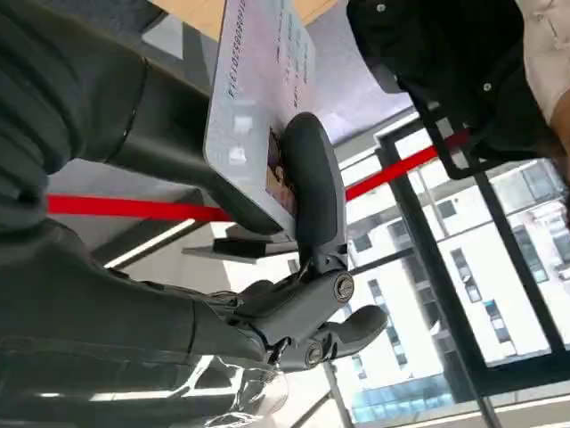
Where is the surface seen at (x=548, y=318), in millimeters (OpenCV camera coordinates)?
(2103, 838, 2886)

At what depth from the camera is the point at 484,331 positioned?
3145 millimetres

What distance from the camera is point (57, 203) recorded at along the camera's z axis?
35.45 inches

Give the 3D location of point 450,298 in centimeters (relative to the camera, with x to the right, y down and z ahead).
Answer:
(143.7, 73.2, 322.7)

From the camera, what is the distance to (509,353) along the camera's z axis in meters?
3.035

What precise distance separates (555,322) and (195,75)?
314.6 cm

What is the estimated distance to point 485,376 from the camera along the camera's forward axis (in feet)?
10.090

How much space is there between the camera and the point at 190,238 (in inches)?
137.63

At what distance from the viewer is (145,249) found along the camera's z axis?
12.430 ft

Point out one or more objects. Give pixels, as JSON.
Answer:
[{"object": "card", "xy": [255, 107]}]

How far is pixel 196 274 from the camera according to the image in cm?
345.7

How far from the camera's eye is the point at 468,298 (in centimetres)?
322.7
